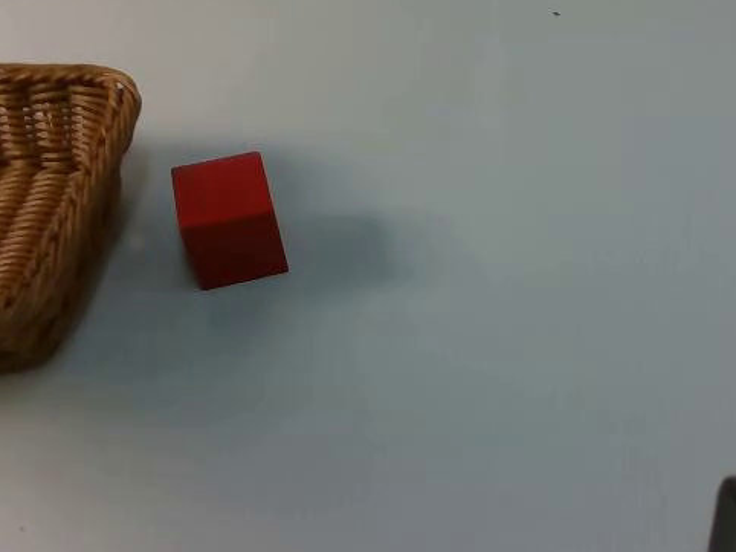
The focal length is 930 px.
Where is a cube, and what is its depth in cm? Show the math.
Location: (229, 217)
Endpoints: (213, 161), (241, 282)
Span in pixels = √((241 − 213)² + (282 − 161)²) = 124 px
Physical span ≈ 6.7 cm
Distance from the camera = focal length × physical span ÷ span in pixels = 930 × 6.7 ÷ 124 = 50.2 cm
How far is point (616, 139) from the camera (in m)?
0.579
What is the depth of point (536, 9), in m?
0.685
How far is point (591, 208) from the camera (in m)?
0.538
